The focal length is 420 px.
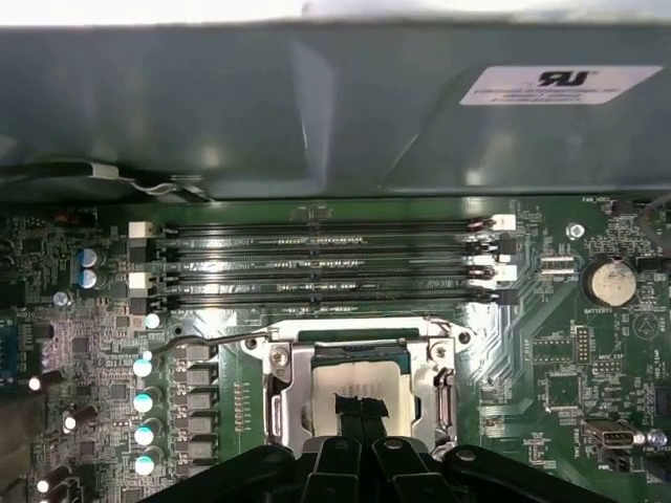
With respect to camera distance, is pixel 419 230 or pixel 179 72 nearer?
pixel 179 72

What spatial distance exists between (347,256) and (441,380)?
0.068m

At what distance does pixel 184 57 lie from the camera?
69 millimetres

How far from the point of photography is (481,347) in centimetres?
18.7

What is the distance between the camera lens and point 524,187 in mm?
174

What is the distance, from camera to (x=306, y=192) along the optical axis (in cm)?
18.0

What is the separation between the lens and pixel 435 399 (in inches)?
7.09

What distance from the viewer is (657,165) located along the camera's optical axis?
0.140 m

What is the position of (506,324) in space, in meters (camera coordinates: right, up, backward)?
(0.079, -0.030, -0.188)

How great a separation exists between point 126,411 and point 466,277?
162 millimetres

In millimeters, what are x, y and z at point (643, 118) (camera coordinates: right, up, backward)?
(71, 32, -94)

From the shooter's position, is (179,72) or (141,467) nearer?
(179,72)

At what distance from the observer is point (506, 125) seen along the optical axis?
0.098 metres

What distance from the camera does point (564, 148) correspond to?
117 millimetres

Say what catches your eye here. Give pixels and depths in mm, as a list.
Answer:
- cpu (333,375): 177 mm

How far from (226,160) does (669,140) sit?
128mm

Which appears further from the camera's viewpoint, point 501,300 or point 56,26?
point 501,300

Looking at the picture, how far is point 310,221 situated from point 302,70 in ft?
0.373
